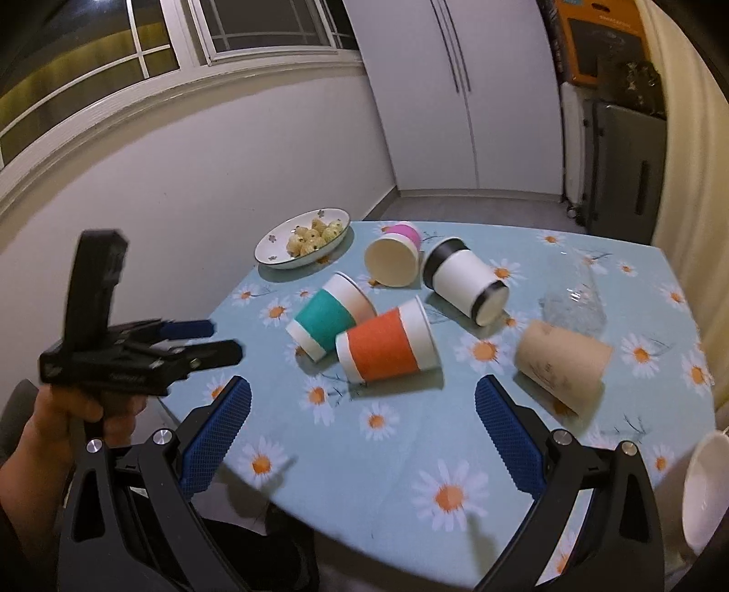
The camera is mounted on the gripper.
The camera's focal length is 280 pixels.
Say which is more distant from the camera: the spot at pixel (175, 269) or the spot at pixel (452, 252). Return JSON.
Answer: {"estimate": "spot at pixel (175, 269)"}
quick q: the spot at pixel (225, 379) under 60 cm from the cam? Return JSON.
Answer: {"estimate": true}
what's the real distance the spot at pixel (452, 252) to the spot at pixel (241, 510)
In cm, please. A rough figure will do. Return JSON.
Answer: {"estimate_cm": 81}
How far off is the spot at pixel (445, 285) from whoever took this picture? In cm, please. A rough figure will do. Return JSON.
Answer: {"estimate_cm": 30}
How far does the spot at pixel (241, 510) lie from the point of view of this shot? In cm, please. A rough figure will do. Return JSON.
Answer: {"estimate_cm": 56}
